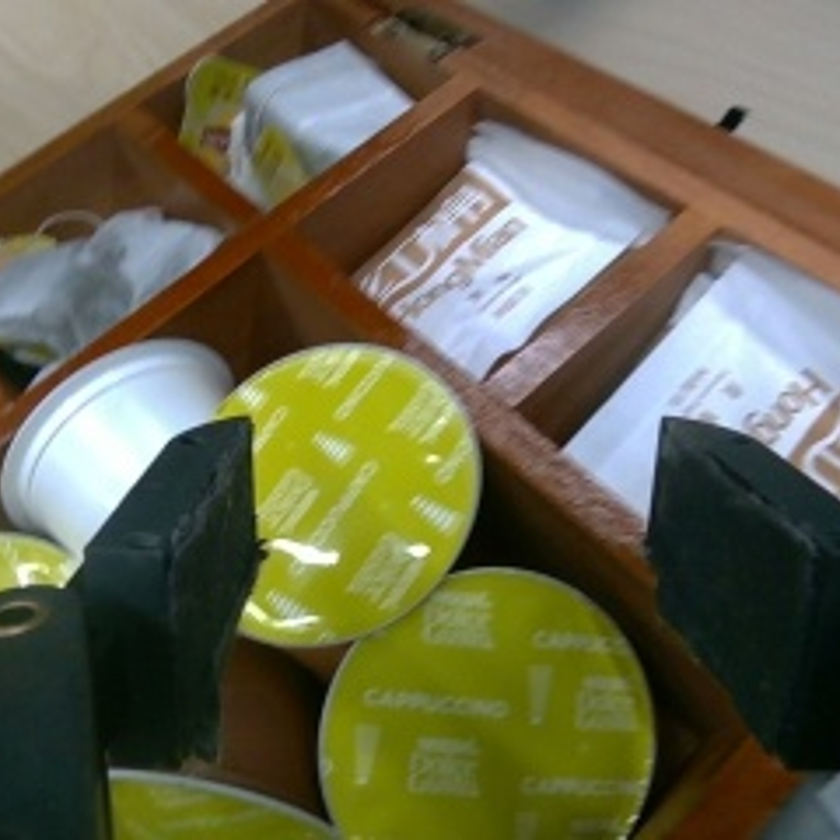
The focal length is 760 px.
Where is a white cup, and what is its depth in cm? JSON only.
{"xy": [148, 390], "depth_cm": 14.6}
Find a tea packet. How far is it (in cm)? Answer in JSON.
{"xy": [533, 218], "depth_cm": 16.9}
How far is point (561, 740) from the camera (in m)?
0.114
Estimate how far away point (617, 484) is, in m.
0.129
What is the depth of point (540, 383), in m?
0.131
